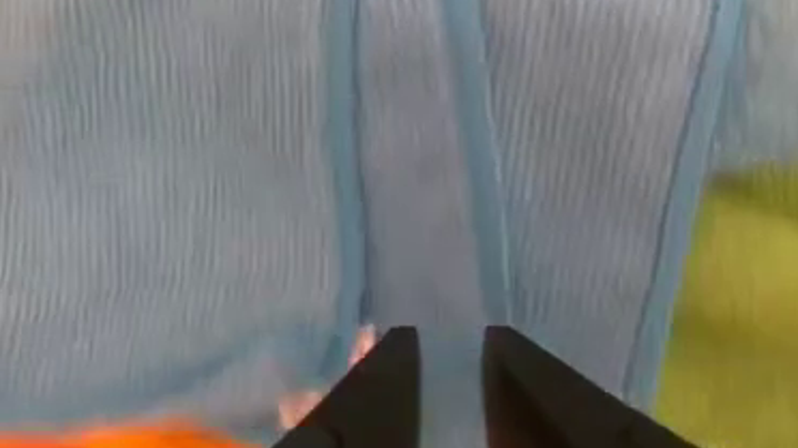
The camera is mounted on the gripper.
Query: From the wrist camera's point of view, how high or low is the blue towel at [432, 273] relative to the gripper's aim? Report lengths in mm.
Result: up 7mm
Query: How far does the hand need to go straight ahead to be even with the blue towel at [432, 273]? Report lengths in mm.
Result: 16mm
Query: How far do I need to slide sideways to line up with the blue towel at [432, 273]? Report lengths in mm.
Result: left 3mm
